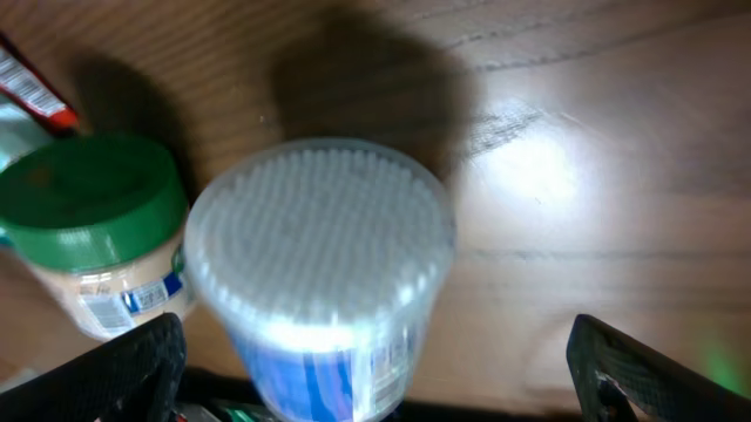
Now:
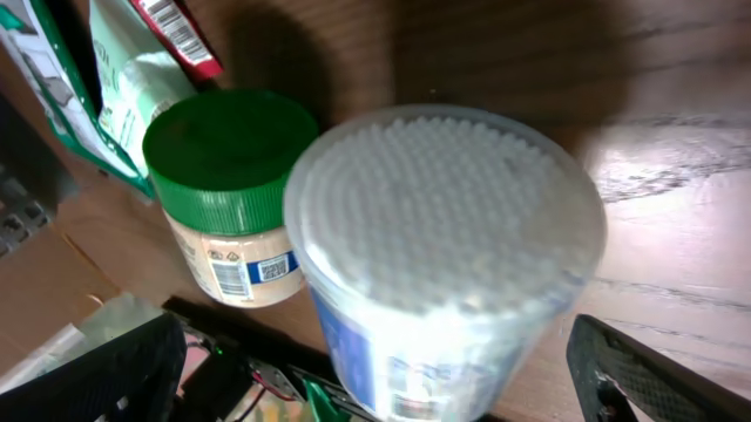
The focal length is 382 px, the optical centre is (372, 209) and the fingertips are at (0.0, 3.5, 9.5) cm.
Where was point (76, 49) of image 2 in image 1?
out of view
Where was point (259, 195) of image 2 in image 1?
[125, 225]
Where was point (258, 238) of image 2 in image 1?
[131, 265]
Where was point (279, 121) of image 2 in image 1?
[137, 159]
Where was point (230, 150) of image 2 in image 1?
[90, 191]
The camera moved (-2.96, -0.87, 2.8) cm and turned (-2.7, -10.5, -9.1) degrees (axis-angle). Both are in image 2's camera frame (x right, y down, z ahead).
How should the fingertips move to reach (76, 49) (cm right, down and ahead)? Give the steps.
Same point in image 1: out of view, so can't triangulate
Depth ≈ 22.5 cm
Right of the camera ≈ -17.6 cm
Down from the camera ≈ -9.5 cm
Offset = (right, down, depth) - fingertips = (-17.6, -9.5, 22.5) - (0.0, 3.5, 9.5) = (-17.6, -13.0, 13.0) cm
Would closing now pinch that exact spot? no
